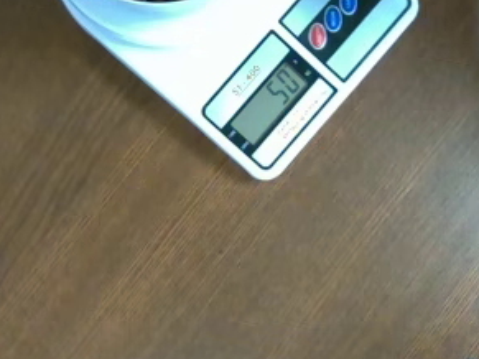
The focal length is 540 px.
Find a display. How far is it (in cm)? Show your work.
Position in the image: (274, 99)
Endpoints: (242, 134), (298, 72)
Apparent span = √((298 − 242)² + (134 − 72)²) = 84 px
Actual span ≈ 5.2 cm
Distance = focal length × actual span / apparent span = 540 × 5.2 / 84 = 33.4 cm
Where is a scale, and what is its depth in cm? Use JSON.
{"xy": [259, 53], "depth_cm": 32.7}
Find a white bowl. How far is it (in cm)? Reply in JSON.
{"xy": [148, 23], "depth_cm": 31.0}
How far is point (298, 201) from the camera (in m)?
0.34
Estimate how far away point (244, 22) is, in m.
0.33
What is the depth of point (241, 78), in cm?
32.6
